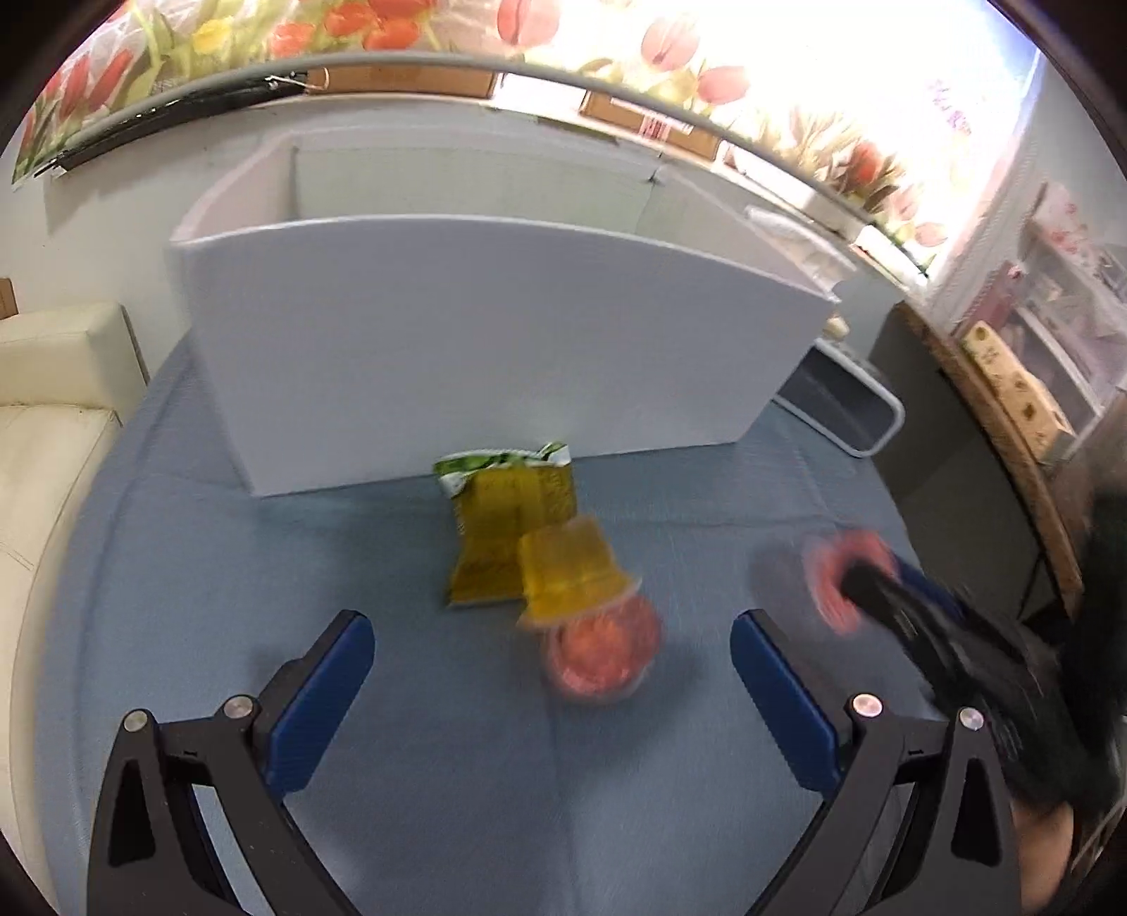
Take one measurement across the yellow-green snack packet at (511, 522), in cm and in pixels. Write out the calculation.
Physical size ≈ 4.6 cm
Edges: (456, 529), (573, 516)
Size in pixels = √((573 - 456)² + (529 - 516)²) = 118 px
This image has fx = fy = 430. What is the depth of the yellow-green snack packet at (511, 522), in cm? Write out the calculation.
Depth = focal length × physical size / size in pixels = 430 × 4.6 / 118 = 16.8 cm
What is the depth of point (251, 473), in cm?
14.7
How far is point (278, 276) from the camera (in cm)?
9.1
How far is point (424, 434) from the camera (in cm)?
16.8
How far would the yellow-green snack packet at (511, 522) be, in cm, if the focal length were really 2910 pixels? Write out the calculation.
Depth = focal length × physical size / size in pixels = 2910 × 4.6 / 118 = 113.4 cm
